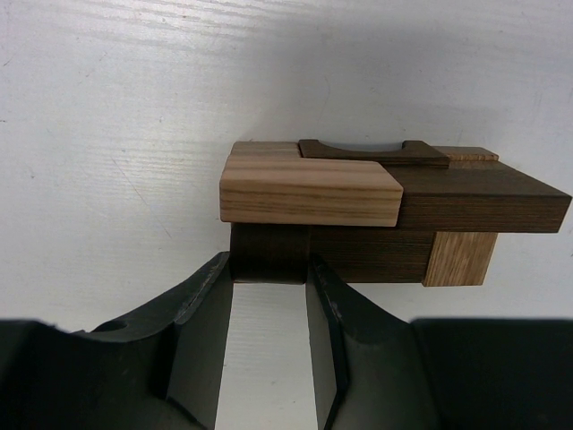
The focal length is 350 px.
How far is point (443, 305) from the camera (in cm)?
21.1
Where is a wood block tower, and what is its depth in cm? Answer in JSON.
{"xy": [394, 206], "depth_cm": 11.4}
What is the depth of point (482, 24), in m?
0.145
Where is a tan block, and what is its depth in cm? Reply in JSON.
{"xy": [309, 191], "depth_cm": 11.0}
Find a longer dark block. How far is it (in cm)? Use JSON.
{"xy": [483, 202], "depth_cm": 11.6}
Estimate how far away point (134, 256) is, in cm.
18.6
